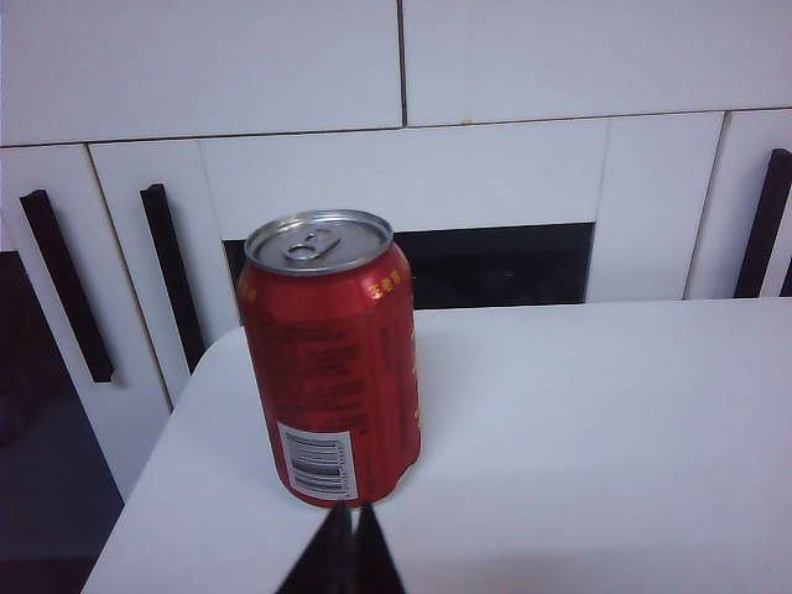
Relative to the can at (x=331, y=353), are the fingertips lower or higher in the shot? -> lower
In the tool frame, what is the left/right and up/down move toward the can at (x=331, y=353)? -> 1.8 centimeters to the left, 3.6 centimeters down
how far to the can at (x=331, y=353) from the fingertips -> roughly 9.9 centimeters
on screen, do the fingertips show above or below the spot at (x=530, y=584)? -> above
